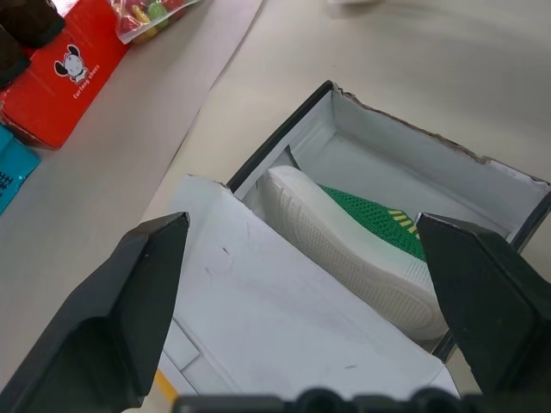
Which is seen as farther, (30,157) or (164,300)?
(30,157)

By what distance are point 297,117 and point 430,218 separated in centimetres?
16.0

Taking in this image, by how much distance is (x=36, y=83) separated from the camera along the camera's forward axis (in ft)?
1.263

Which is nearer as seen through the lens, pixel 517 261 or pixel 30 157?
pixel 517 261

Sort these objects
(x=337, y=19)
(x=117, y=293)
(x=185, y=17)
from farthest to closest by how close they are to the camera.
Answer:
(x=185, y=17)
(x=337, y=19)
(x=117, y=293)

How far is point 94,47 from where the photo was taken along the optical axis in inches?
16.94

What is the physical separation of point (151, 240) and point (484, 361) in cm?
7.7

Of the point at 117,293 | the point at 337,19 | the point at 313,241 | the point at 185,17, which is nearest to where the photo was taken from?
the point at 117,293

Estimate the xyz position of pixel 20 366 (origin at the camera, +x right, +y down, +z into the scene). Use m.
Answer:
(-0.041, 0.026, 0.054)

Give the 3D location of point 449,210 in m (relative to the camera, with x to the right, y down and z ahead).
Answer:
(0.113, 0.002, 0.219)

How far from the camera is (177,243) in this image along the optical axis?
0.305ft

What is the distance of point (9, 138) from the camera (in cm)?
38.5

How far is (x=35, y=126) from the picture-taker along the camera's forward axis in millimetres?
393

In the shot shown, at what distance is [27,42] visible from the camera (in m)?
0.379

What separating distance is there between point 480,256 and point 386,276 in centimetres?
9.8

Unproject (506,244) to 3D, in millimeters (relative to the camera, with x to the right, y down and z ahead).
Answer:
(51, 8, 73)

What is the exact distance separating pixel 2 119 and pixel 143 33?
200 millimetres

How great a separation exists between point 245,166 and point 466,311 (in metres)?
0.166

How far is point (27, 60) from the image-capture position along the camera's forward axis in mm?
371

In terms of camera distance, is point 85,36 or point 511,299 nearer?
point 511,299

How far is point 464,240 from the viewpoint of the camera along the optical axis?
0.079m

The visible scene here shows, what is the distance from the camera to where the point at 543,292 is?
0.062 meters

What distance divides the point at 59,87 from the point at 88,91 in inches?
1.40
